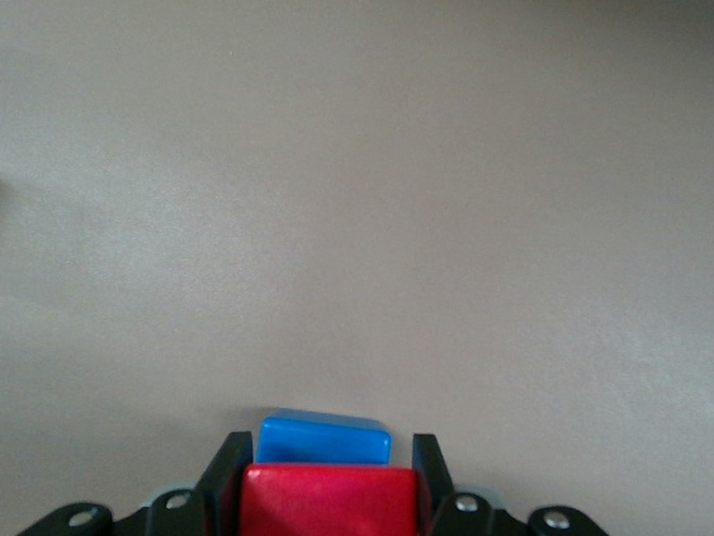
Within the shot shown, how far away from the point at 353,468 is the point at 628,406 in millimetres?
166

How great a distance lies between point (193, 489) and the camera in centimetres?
12.1

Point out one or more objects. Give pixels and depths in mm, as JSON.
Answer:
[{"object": "red block", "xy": [326, 525], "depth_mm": 134}]

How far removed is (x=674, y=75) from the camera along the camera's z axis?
0.274 meters

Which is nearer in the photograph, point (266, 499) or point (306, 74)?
point (266, 499)

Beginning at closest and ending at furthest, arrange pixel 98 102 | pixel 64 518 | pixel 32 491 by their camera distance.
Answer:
pixel 64 518 → pixel 32 491 → pixel 98 102

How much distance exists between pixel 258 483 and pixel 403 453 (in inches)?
4.17

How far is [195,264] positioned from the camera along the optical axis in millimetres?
239

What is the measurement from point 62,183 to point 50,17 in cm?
9.2

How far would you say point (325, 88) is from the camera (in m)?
0.261

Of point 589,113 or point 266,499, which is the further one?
point 589,113

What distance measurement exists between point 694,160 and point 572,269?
0.097 m

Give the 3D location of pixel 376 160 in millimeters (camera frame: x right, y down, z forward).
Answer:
(10, -55, 254)

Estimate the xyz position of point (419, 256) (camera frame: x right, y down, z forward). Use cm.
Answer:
(3.1, -0.6, 24.5)

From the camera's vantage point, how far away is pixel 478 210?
0.252m

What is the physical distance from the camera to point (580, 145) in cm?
26.2

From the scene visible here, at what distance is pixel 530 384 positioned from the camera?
23.5cm

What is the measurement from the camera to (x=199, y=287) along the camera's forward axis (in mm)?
237
